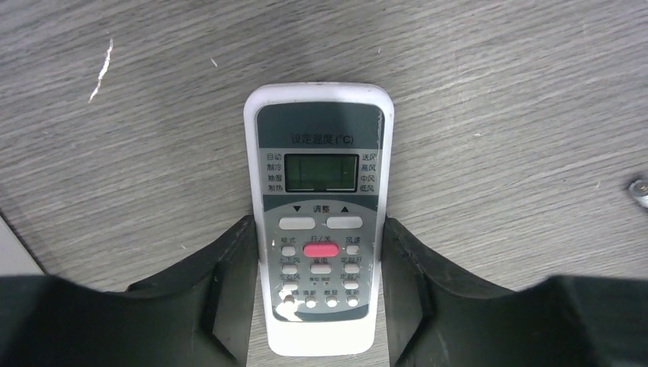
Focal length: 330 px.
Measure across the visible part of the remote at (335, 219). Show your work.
Real size ≈ 5.1 cm
Opposite edges: (255, 219), (383, 219)
Apparent size = 383 - 255 = 128 px
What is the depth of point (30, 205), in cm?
14.3
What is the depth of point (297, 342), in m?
0.158
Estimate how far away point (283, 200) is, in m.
0.127
